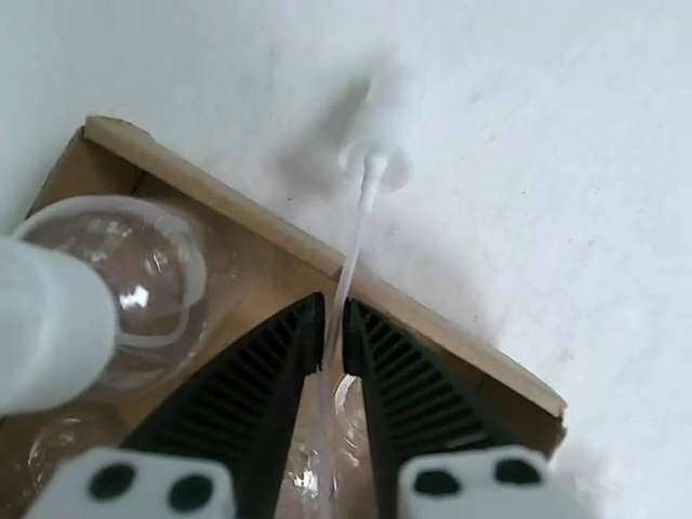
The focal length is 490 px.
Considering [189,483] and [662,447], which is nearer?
[189,483]

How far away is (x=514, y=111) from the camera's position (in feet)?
0.633

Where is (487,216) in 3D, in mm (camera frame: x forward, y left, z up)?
(195, -58, 14)

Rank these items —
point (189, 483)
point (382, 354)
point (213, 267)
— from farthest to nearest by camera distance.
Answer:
point (213, 267) > point (382, 354) > point (189, 483)

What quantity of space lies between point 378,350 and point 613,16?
0.568 feet

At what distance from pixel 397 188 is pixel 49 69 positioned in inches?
5.36

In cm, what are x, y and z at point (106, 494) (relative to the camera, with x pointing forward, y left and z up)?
(7.1, 3.4, -3.5)

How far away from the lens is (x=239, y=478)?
0.080m

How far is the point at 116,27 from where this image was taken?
182mm

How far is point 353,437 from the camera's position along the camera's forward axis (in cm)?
19.1

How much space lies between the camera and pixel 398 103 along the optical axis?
18.1 cm

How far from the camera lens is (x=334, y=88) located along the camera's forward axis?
0.186 meters

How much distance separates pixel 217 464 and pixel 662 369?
19.7cm

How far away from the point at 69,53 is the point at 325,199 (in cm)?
10.8

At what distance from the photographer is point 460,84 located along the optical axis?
0.189 metres

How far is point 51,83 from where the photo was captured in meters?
0.182

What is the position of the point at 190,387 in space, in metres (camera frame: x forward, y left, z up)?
(0.098, 0.030, -0.027)

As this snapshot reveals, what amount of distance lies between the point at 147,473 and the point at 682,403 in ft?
0.718

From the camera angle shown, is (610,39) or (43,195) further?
(610,39)

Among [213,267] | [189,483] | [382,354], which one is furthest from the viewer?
[213,267]

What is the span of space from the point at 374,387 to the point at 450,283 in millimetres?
102

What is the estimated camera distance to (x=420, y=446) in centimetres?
8.6

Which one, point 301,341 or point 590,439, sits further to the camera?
point 590,439
